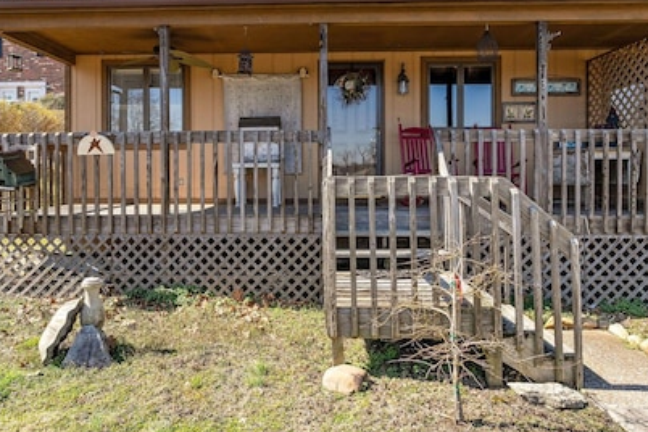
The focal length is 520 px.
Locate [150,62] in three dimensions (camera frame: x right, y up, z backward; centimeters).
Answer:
(-247, 220, -721)

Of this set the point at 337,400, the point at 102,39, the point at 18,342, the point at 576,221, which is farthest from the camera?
the point at 102,39

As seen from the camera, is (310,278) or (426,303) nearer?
(426,303)

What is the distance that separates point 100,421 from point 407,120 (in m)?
5.64

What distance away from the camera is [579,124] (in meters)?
7.48

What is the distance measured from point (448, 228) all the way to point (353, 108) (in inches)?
150

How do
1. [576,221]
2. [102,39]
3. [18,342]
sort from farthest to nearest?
[102,39], [576,221], [18,342]

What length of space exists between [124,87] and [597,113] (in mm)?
6750

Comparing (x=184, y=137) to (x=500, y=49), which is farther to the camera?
(x=500, y=49)

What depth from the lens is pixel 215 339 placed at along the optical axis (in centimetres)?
424

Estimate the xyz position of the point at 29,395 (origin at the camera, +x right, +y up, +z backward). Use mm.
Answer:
(-1795, -1088, -3210)

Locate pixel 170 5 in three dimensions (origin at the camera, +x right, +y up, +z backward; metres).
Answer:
(-1.59, 2.17, -5.19)

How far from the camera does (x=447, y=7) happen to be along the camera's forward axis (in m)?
5.35

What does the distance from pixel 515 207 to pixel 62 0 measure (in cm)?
478

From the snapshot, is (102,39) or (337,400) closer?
(337,400)

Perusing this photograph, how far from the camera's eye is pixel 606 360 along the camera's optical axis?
393 cm

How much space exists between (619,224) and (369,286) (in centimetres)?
308

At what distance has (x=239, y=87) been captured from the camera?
736 centimetres

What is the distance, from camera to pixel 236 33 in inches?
240

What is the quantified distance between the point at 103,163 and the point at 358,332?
202 inches

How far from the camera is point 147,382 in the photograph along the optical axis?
3.42 metres

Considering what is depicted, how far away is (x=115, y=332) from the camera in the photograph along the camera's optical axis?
4.35 meters

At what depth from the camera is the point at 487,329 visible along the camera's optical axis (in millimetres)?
3357
